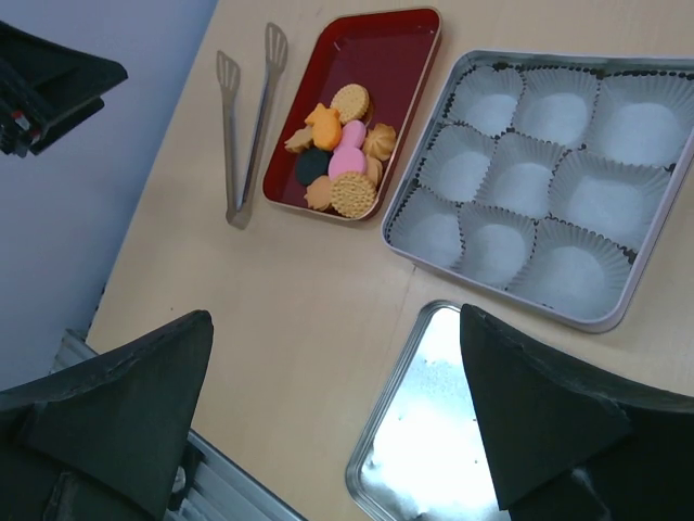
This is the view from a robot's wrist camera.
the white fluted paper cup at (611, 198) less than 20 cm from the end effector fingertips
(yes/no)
No.

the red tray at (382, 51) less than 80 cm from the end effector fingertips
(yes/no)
Yes.

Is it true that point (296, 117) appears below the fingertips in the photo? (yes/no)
No.

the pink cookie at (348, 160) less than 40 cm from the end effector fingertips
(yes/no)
Yes.

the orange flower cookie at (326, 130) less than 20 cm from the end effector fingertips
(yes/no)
No.

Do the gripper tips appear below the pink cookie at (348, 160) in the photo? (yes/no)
Yes.

